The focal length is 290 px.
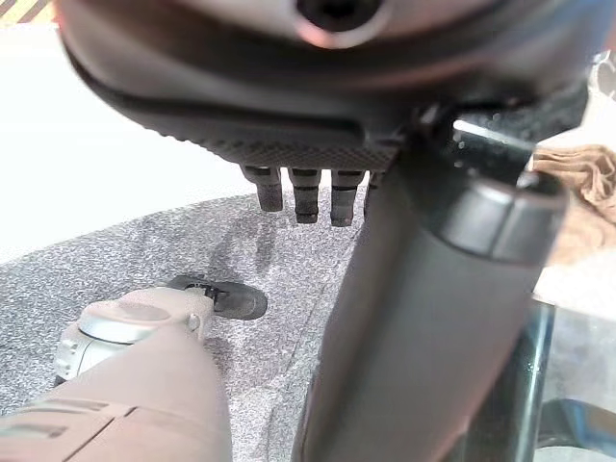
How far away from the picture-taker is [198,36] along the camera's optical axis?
43mm

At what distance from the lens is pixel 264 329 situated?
597 millimetres

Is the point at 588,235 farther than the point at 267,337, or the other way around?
the point at 267,337

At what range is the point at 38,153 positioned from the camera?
0.510 metres

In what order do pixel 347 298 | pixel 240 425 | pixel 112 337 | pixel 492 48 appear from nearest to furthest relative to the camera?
pixel 492 48 < pixel 347 298 < pixel 112 337 < pixel 240 425

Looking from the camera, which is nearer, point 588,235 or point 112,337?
point 112,337

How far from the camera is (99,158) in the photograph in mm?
536

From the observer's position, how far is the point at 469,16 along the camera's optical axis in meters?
0.040

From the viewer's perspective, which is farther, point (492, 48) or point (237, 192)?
point (237, 192)

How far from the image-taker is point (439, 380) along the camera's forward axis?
2.14 inches

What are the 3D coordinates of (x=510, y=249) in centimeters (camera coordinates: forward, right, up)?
(4.6, 2.9, -0.1)

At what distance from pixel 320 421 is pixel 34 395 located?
2.191 ft

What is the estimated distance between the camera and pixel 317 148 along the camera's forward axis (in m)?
0.066

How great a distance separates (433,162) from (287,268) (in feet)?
1.904

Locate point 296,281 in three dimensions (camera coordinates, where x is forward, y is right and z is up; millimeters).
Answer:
(623, -52, -86)

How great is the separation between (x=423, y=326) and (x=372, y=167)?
0.127 feet

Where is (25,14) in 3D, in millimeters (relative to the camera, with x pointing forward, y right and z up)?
(512, -536, 409)

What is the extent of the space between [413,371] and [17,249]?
0.693 metres

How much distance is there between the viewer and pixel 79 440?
0.129 meters

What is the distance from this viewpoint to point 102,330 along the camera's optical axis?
0.830 ft

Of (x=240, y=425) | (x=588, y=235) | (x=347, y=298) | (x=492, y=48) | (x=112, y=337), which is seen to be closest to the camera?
(x=492, y=48)

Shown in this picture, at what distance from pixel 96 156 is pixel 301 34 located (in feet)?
2.131
